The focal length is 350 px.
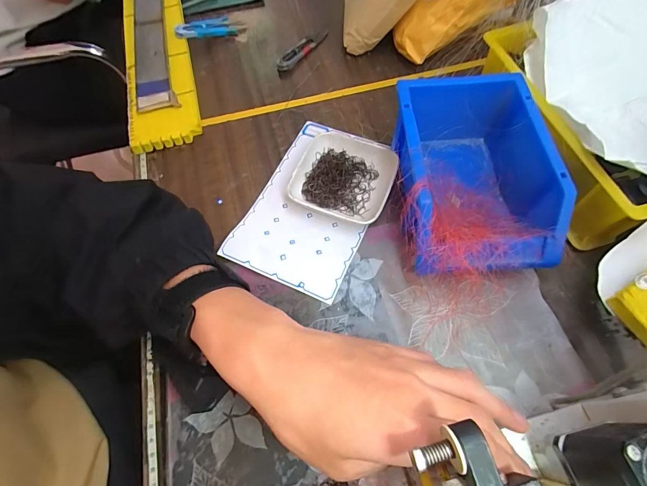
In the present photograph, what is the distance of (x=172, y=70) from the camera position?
0.451 metres

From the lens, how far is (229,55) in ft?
1.591

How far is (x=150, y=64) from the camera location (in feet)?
1.405

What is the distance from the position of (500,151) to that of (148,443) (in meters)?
0.416

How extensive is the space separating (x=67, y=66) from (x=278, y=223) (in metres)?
0.570

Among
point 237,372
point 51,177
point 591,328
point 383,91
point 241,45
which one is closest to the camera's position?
point 237,372

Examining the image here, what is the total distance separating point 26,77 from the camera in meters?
0.644

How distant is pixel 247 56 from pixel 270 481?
1.626ft

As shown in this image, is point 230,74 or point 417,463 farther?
point 230,74

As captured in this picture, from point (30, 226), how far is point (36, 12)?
58.5 cm

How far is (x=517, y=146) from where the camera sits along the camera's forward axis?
0.336m

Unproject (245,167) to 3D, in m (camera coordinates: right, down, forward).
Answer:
(-0.087, -0.085, 0.389)

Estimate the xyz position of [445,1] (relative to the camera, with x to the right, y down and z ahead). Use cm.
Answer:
(13.9, -27.3, 39.1)

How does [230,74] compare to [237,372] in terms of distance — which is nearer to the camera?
[237,372]

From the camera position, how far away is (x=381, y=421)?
0.568 ft

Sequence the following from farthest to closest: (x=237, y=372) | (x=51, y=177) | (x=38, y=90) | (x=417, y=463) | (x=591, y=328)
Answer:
(x=38, y=90) → (x=591, y=328) → (x=51, y=177) → (x=237, y=372) → (x=417, y=463)

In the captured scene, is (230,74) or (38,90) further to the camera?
(38,90)

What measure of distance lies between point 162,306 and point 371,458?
154 mm

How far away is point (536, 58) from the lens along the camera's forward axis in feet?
1.107

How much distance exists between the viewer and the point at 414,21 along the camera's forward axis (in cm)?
41.8

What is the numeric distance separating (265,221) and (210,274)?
12.4 centimetres

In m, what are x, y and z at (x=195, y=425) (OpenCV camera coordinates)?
(-0.100, 0.143, 0.271)

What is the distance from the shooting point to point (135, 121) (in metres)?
0.409
